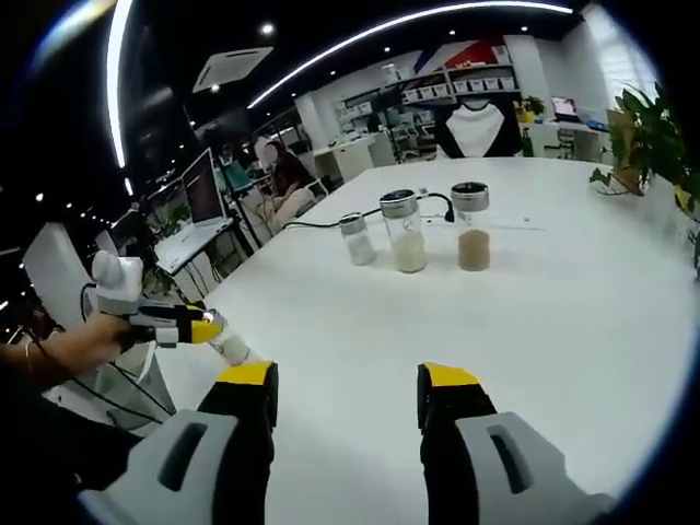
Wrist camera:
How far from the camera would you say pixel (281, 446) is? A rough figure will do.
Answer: Pixel (281, 446) has a depth from the camera of 18 cm.
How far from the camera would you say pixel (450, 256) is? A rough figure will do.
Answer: Pixel (450, 256) has a depth from the camera of 36 cm.
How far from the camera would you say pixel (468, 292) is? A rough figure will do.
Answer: Pixel (468, 292) has a depth from the camera of 28 cm.
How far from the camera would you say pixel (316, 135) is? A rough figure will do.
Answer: Pixel (316, 135) has a depth from the camera of 518 cm.
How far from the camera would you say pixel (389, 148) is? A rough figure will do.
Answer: Pixel (389, 148) has a depth from the camera of 374 cm.
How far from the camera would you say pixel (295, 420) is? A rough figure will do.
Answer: Pixel (295, 420) has a depth from the camera of 21 cm.
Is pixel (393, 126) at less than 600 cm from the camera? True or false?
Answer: true
